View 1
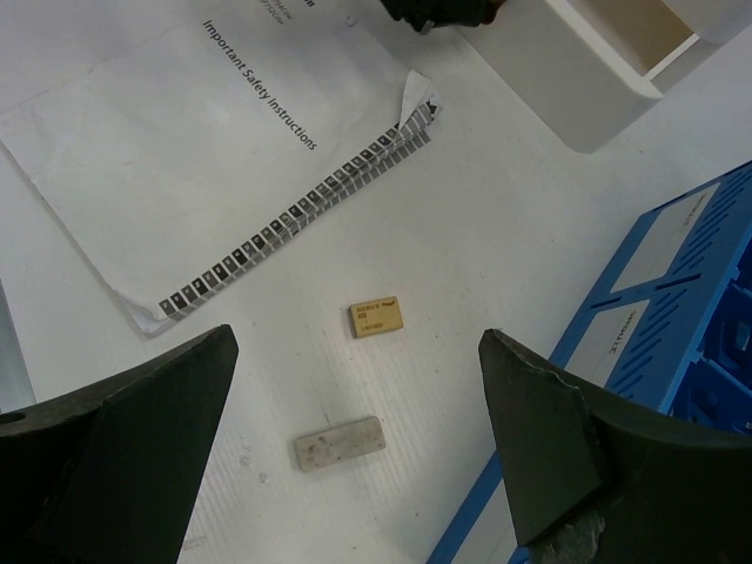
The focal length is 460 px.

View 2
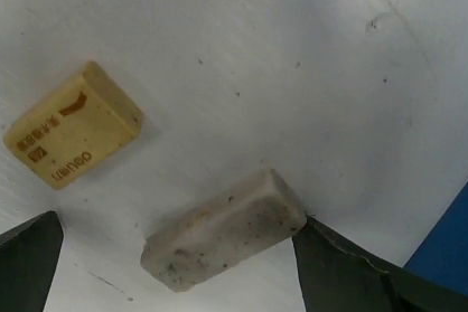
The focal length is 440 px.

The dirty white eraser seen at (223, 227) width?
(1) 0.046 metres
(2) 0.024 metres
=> 2
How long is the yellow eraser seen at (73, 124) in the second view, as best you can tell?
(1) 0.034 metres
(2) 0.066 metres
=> 1
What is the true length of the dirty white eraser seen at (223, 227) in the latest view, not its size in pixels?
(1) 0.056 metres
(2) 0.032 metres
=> 1
